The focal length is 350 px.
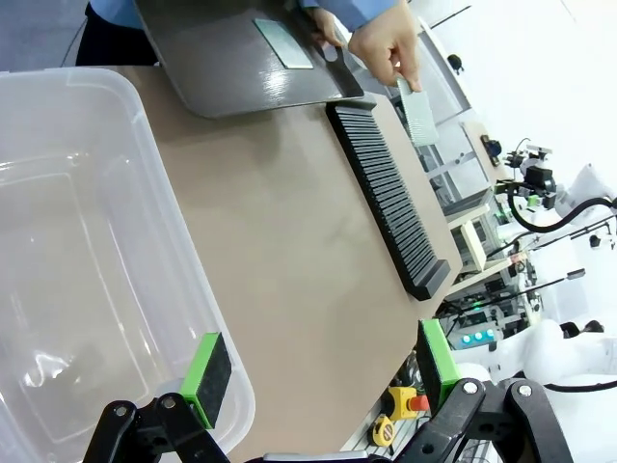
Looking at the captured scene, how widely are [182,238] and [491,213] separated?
8.188ft

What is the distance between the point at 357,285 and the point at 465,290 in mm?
2353

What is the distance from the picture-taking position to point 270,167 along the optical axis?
0.527 m

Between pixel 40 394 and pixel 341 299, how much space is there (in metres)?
0.436

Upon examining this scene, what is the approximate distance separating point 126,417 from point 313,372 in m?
0.388

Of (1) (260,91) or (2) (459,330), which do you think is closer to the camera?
(1) (260,91)

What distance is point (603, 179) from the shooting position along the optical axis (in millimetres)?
615

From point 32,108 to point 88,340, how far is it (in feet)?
0.693

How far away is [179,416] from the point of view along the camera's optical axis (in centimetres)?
8.8

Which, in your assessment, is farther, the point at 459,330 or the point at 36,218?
the point at 459,330

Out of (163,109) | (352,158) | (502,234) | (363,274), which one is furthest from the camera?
(502,234)

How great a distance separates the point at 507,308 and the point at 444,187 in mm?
1381

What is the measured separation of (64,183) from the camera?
0.285 metres

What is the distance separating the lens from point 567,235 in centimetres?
233.1

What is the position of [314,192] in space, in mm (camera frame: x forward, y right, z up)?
(588, 11, 75)

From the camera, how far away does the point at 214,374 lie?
0.388ft

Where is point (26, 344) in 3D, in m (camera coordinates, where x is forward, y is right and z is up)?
(0.216, -0.238, -0.091)

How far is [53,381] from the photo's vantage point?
0.732 feet

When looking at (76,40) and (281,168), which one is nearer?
(281,168)

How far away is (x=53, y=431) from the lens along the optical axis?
204mm

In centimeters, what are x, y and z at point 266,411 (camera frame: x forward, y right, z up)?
(37.3, -4.9, -20.4)

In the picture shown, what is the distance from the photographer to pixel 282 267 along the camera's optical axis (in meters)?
0.475

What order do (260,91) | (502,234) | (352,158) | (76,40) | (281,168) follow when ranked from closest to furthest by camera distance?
(260,91) < (281,168) < (352,158) < (76,40) < (502,234)
